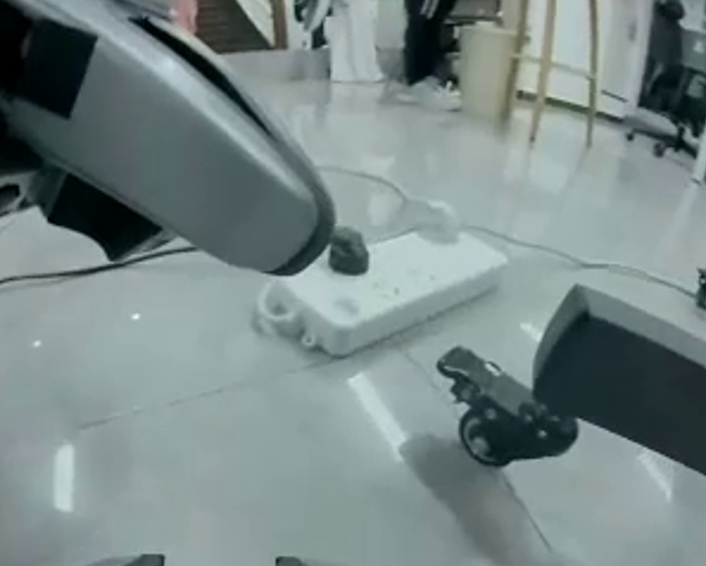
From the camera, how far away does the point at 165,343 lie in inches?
10.33

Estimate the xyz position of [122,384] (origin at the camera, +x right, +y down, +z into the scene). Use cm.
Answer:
(-16.6, 6.9, 22.0)

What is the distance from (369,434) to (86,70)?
8.91 inches

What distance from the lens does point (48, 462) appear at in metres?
0.15

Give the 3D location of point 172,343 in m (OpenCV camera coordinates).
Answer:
(-0.143, 0.045, 0.264)

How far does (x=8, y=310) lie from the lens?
0.897ft

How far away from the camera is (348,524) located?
0.17 m

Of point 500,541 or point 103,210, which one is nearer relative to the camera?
point 103,210

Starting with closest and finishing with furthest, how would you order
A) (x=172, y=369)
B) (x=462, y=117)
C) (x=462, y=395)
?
(x=462, y=395)
(x=172, y=369)
(x=462, y=117)

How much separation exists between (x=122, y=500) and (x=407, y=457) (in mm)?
176

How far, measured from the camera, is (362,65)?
2.91 metres

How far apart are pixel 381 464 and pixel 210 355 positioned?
0.492 ft

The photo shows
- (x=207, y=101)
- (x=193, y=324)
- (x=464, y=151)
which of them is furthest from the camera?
(x=464, y=151)

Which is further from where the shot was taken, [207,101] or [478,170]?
[478,170]

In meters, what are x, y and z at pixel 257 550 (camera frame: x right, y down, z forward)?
(-0.040, 0.135, 0.147)

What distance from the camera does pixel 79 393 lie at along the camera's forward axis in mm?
205

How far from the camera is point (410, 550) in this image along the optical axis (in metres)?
0.16

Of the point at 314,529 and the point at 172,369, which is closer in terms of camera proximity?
the point at 314,529

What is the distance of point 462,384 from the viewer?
209 millimetres

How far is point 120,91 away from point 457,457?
24.5 centimetres

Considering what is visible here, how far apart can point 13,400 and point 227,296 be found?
212 millimetres

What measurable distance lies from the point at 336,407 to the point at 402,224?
31.9cm

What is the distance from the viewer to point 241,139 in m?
0.09
